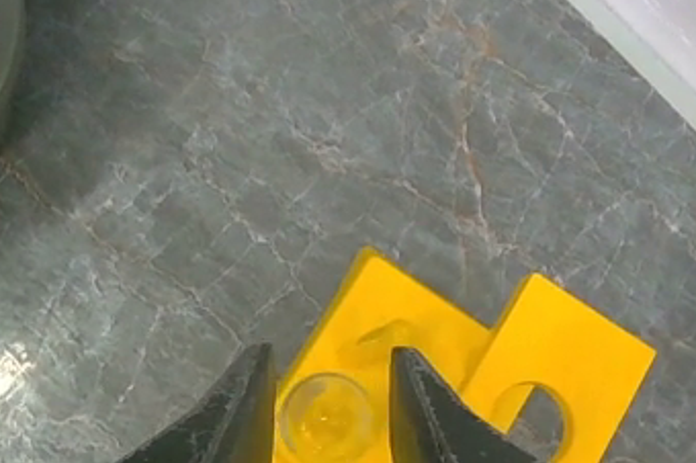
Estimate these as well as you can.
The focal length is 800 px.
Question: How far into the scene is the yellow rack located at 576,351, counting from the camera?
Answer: 8.1 in

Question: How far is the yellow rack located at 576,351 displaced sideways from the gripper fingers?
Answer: Right by 2.4 in

